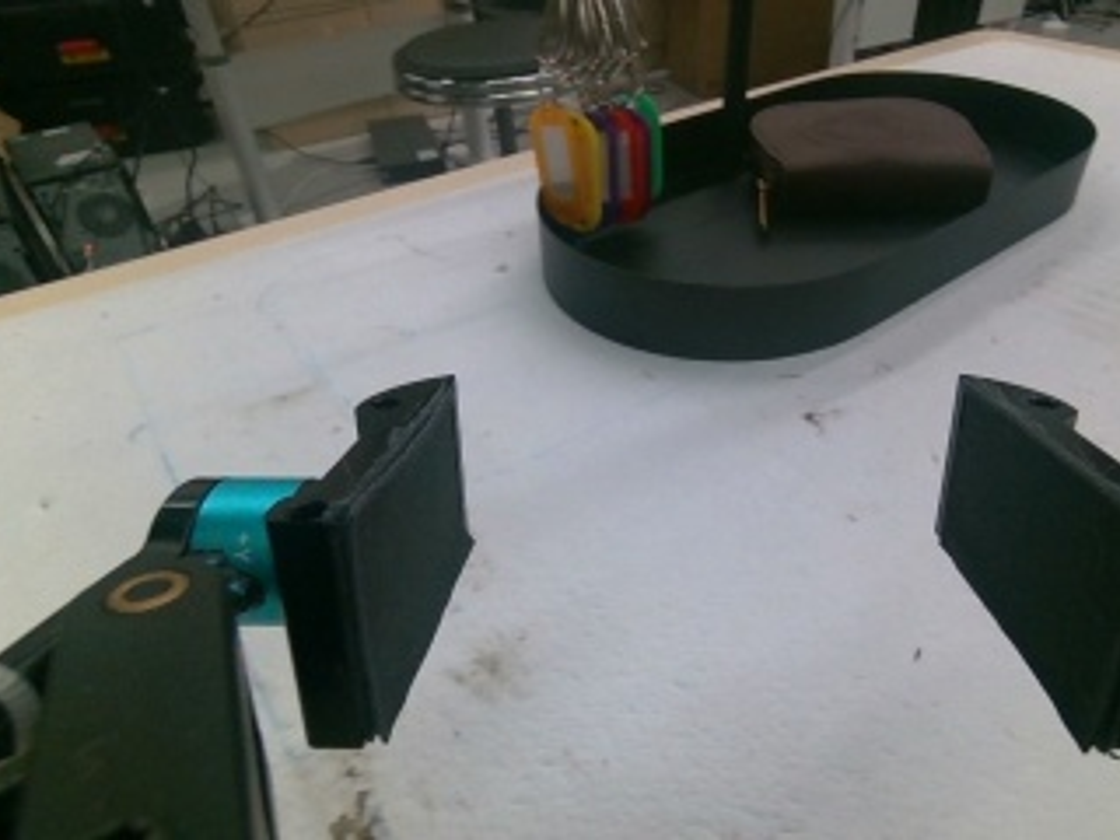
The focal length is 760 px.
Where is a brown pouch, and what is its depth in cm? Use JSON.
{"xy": [887, 155], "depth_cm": 34.4}
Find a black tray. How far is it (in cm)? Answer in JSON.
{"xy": [691, 288], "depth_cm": 25.2}
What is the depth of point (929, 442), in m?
0.23
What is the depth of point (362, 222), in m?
0.37
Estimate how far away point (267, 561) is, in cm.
7.8
